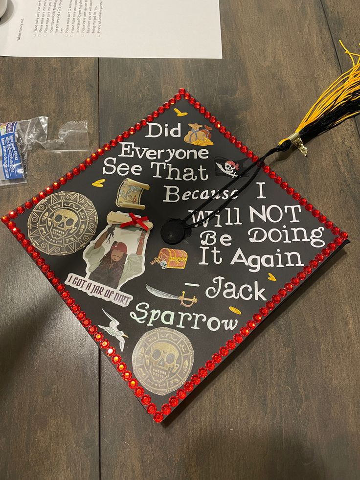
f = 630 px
- The pirate character sticker seen at (113,260) width? Use centimeters. Answer in JSON.
- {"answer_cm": 5.9}
- check: width of the gold skull medallion sticker seen at (163,360) < 2.5 cm? Answer in JSON.
- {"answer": false}
- Find the depth of the pirate character sticker seen at (113,260). Use centimeters. Answer in JSON.
- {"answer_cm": 61.5}
- If you measured the curved sword sticker seen at (172,296) with a tape, what would you get along its longest side? Use centimeters. Answer in JSON.
- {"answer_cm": 5.0}
- Estimate the physical length of the pirate character sticker seen at (113,260) from the picture. Use centimeters. Answer in JSON.
- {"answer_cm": 8.7}
